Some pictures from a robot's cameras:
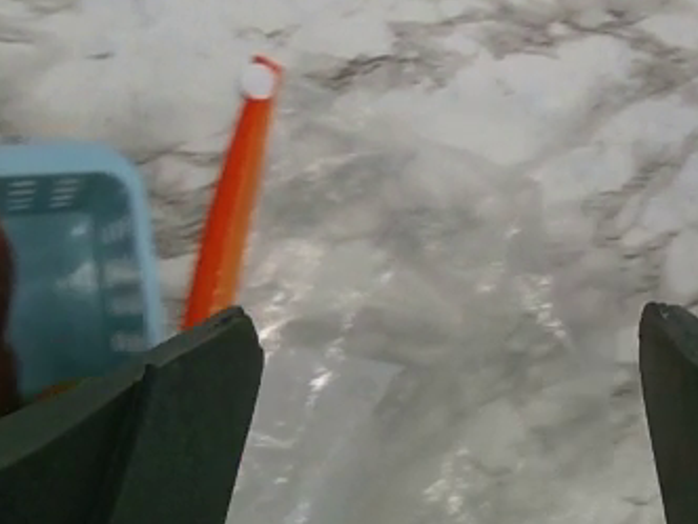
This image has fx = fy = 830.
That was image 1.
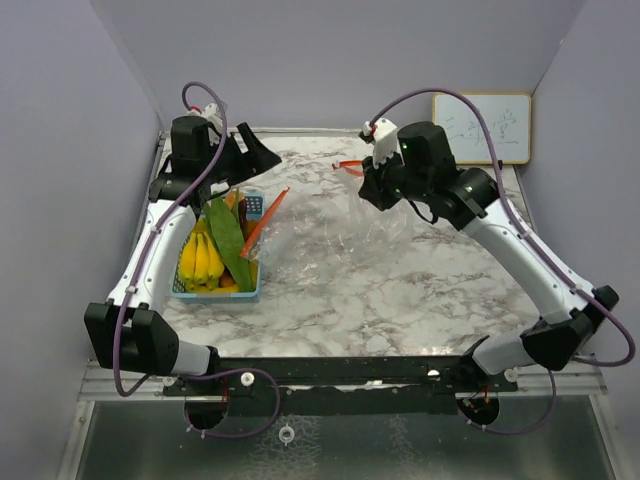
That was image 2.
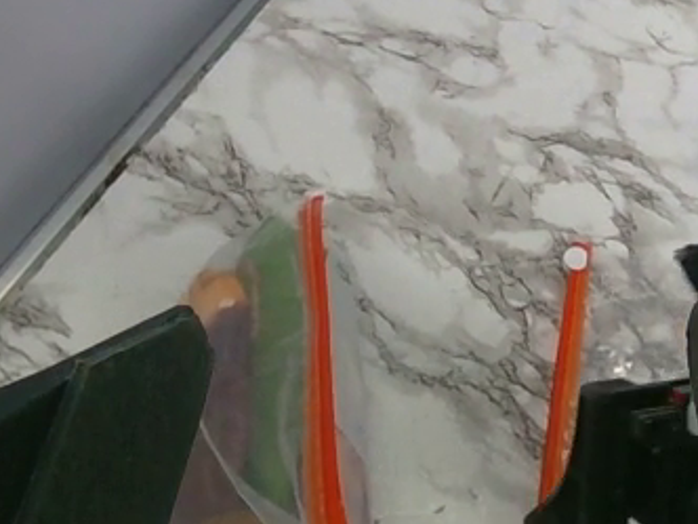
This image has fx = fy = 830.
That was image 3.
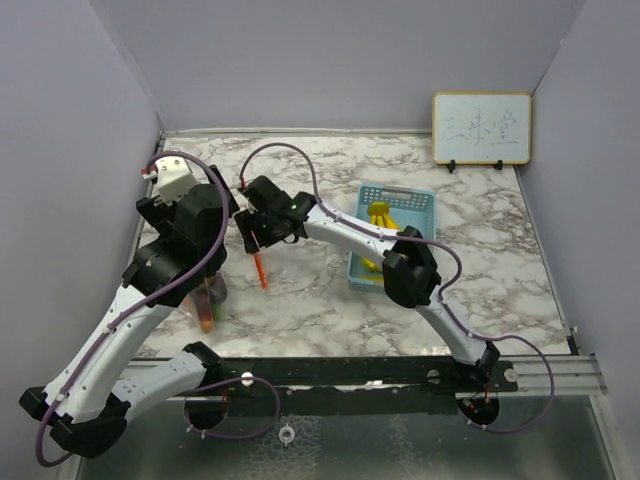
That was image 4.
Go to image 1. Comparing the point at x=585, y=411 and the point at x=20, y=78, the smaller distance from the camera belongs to the point at x=20, y=78.
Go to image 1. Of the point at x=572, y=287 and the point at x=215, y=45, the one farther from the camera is the point at x=572, y=287.
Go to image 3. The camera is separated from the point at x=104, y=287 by 51.5 cm.
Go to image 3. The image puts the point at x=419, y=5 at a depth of 60.0 cm.
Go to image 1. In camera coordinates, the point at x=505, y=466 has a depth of 46.4 cm.
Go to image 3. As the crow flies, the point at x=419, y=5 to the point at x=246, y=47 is 12.8 cm.
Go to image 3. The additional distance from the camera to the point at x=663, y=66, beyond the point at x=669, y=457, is 30.0 cm.
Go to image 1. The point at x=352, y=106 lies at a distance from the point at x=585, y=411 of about 22.8 cm.
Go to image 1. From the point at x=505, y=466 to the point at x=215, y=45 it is 27.4 cm.
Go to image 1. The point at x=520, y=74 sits 48.5 cm from the camera.
